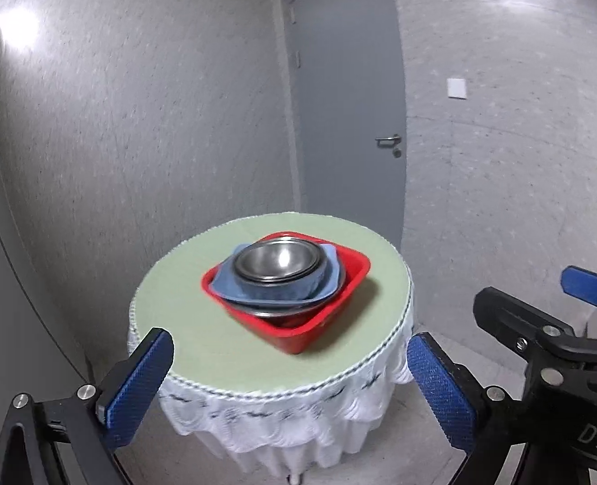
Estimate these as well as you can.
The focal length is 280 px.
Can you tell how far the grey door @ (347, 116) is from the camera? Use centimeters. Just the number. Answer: 166.1
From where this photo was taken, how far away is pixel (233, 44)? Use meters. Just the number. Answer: 1.523
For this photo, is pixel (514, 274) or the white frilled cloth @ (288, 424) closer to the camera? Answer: white frilled cloth @ (288, 424)
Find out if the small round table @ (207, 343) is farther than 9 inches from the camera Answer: Yes.
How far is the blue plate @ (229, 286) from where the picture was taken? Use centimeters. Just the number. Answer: 48.0
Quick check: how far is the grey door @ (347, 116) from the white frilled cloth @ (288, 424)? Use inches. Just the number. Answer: 66.6
